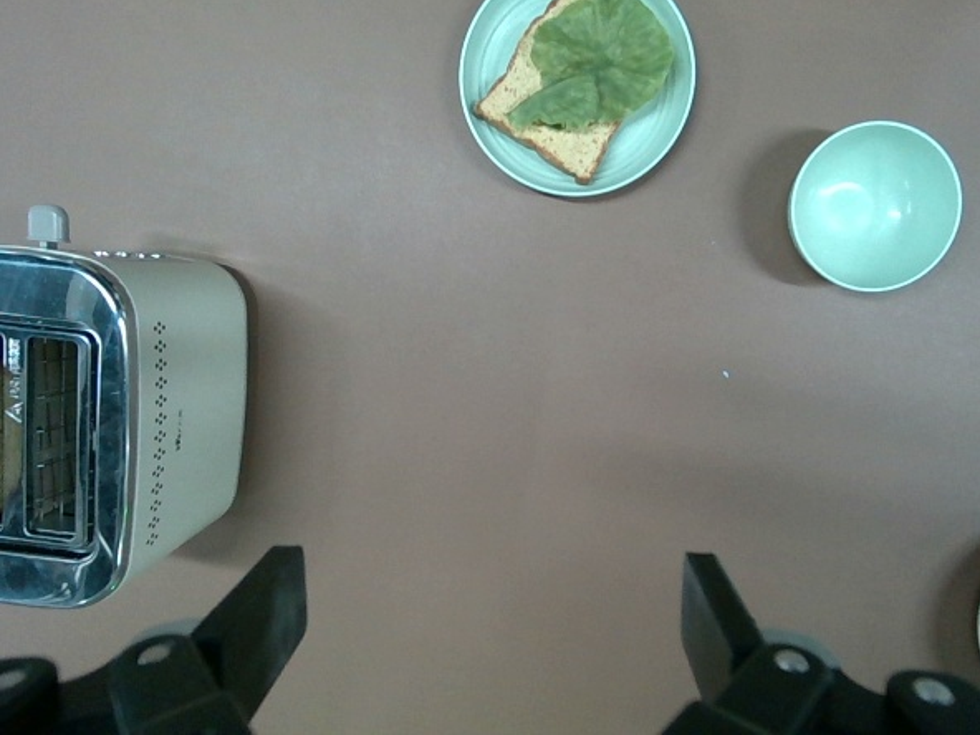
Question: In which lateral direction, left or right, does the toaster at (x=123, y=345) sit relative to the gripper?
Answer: left

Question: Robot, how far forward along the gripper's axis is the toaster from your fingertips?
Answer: 10.5 in

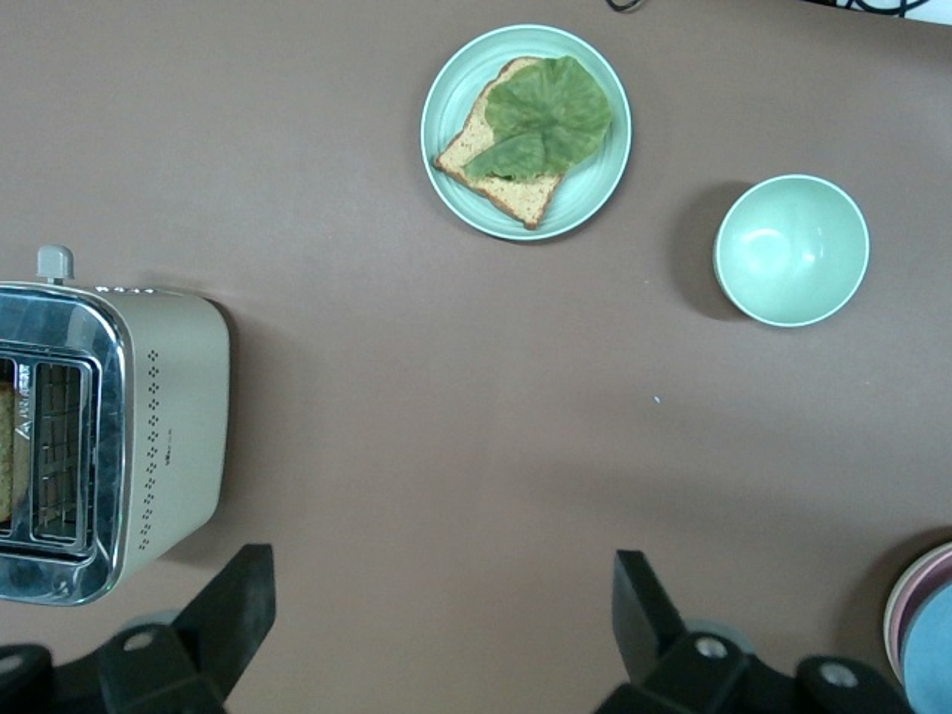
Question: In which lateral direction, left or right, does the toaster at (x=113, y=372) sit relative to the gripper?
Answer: left

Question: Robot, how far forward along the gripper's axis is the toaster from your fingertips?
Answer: 10.6 in

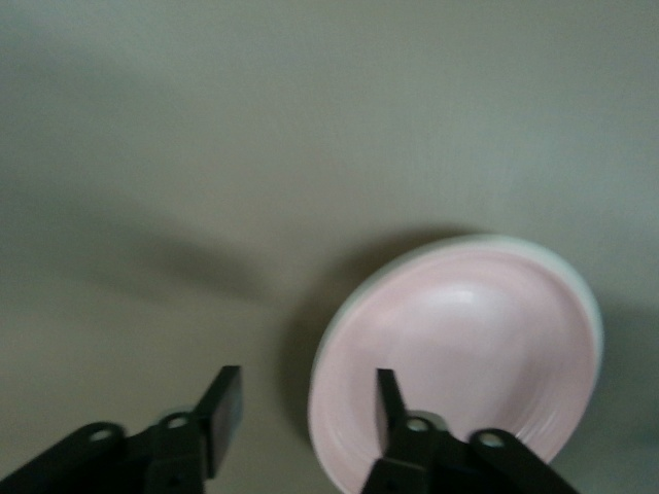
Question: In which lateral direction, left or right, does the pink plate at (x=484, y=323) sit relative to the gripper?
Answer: right

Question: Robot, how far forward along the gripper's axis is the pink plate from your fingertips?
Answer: 3.7 in

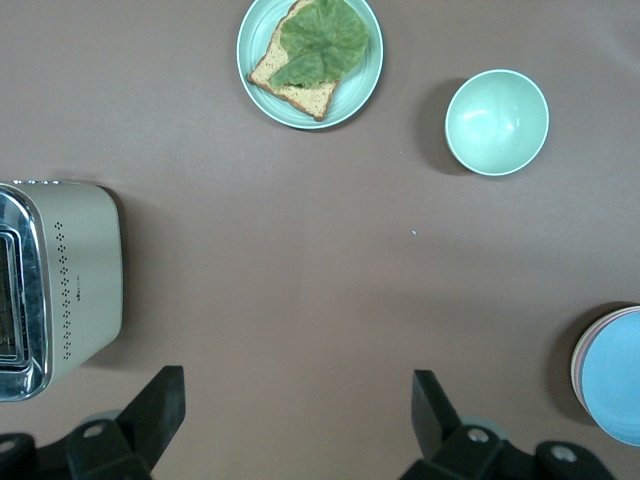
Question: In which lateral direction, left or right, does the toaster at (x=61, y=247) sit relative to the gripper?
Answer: left

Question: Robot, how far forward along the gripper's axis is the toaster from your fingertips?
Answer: 11.2 in

